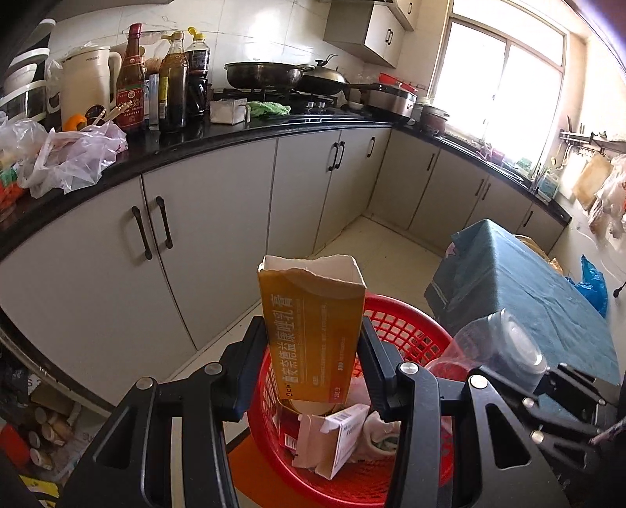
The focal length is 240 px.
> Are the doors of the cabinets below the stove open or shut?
shut
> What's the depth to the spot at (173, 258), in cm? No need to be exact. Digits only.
50
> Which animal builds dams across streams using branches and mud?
a beaver
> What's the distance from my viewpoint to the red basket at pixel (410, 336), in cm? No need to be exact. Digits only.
24
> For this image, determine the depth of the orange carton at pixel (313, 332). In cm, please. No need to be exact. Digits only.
10
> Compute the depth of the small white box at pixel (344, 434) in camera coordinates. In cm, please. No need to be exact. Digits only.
15
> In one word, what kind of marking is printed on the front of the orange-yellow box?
Text
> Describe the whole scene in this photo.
This is a kitchen with pale cabinets, a dark countertop and a bright window. Pans sit on the stove, and bottles and plastic bags stand on the counter to the left. In front, black gripper jaws are around an orange-yellow box above a red bin holding discarded packaging.
